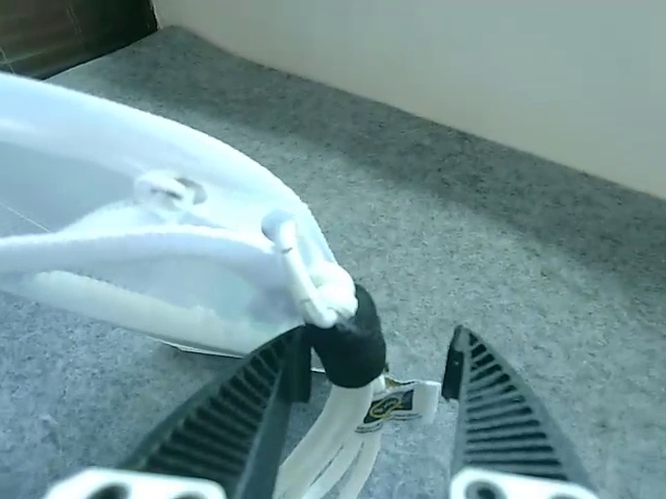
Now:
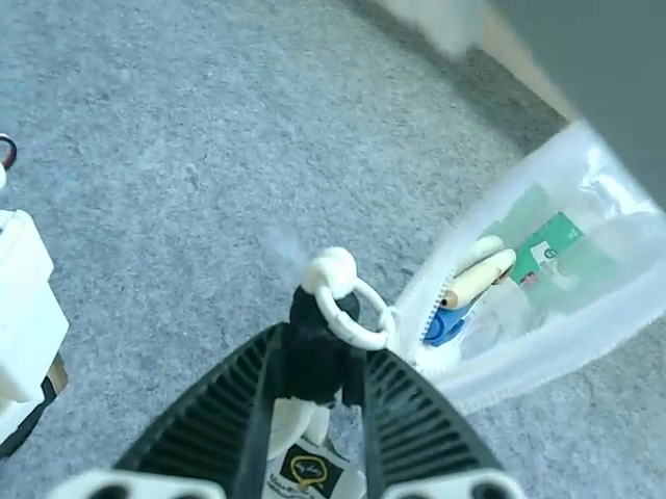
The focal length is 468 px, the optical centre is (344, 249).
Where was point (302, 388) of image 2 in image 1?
on the gripper
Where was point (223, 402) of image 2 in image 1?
on the gripper
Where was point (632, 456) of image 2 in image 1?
out of view
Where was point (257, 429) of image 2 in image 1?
on the gripper
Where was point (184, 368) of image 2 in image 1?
out of view
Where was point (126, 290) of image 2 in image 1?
out of view
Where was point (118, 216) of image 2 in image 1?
out of view
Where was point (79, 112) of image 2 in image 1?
out of view
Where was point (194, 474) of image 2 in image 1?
on the gripper
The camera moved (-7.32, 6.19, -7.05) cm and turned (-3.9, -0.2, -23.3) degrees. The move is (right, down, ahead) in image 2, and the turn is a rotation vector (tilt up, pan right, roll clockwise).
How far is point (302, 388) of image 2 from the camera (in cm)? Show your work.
Match in image 1: it moves with the camera, so can't triangulate
Depth by eye ≈ 11.6 cm
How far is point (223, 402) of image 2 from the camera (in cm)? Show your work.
Match in image 1: it moves with the camera, so can't triangulate
Depth by eye ≈ 9.2 cm
